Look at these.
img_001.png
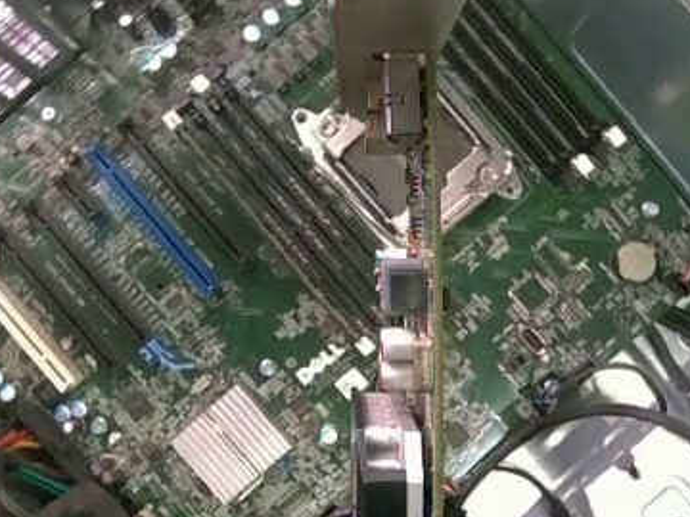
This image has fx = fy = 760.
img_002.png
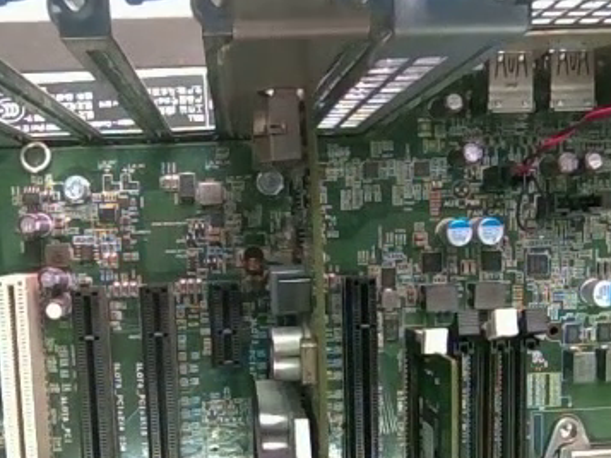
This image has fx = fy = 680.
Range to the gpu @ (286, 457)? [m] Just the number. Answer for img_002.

0.131

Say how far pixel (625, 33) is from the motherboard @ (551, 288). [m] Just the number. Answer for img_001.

0.121

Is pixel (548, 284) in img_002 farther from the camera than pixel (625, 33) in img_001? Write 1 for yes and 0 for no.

0

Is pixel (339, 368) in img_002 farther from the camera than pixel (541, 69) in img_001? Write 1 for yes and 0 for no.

0

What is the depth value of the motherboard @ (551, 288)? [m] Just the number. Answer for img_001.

0.372

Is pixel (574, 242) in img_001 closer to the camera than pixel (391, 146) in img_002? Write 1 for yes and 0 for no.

0

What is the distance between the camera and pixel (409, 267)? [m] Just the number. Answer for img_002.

0.212

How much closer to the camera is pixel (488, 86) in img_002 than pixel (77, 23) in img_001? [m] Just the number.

0.176

